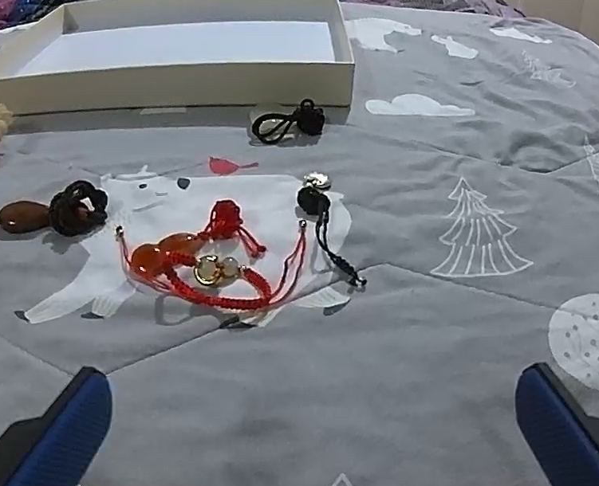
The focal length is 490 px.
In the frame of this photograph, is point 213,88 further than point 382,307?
Yes

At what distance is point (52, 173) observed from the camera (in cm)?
28.2

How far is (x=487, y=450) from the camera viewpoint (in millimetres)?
155

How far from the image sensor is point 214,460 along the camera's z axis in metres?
0.155

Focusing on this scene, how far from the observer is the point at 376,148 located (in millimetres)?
302

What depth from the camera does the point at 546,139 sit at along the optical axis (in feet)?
1.017

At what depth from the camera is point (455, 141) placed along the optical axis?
1.023 ft

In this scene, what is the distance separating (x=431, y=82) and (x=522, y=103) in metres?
0.078

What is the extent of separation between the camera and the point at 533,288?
21.3cm

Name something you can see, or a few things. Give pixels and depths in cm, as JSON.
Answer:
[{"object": "shallow white box", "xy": [183, 52], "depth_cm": 43.3}]

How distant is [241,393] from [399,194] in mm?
145

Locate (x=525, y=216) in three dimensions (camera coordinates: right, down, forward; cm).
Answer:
(12.6, -1.4, 25.4)

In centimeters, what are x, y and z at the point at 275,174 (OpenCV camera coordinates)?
(-1.4, -4.0, 28.1)

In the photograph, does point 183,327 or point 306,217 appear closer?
point 183,327

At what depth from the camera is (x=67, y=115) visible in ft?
1.120

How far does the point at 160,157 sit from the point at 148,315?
0.125 m

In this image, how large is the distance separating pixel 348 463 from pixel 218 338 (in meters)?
0.073

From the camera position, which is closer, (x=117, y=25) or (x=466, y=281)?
(x=466, y=281)
